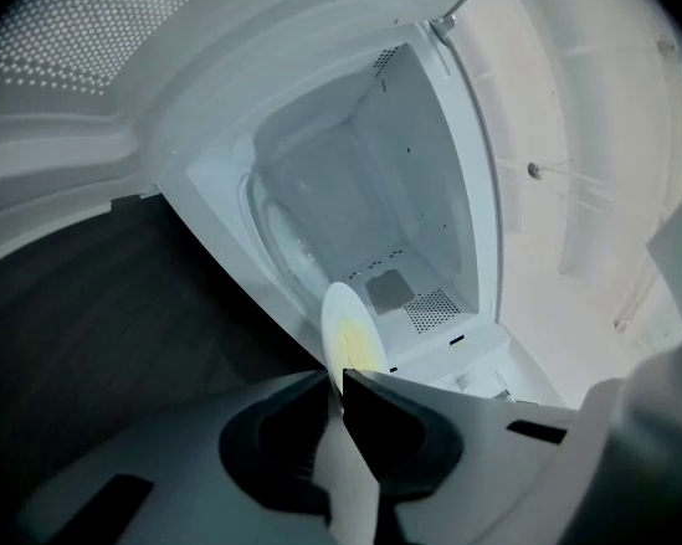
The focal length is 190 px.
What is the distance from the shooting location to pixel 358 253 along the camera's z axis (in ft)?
1.43

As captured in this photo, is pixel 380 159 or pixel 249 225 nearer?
pixel 249 225

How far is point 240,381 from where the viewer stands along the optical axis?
12.7 cm

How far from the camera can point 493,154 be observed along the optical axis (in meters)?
0.12

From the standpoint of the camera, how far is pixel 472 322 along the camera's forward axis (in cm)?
21.8

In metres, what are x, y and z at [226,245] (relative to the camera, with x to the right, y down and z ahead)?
(-0.092, -0.023, 0.138)

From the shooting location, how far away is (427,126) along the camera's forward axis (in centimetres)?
13.5

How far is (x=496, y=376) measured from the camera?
22.3cm

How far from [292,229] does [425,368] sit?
0.28 m

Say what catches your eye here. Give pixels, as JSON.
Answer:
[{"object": "plate", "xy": [348, 330]}]

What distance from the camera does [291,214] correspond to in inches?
12.31

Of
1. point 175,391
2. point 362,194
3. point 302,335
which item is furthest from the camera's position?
point 362,194

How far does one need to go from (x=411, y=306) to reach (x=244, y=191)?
27.5 cm

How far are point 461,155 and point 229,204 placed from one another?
195 mm

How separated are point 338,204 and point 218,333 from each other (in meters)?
0.33

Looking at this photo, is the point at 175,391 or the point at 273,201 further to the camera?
the point at 273,201

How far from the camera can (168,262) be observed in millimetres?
110

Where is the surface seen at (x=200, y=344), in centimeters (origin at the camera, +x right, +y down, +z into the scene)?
(-10.1, 5.1, 11.1)
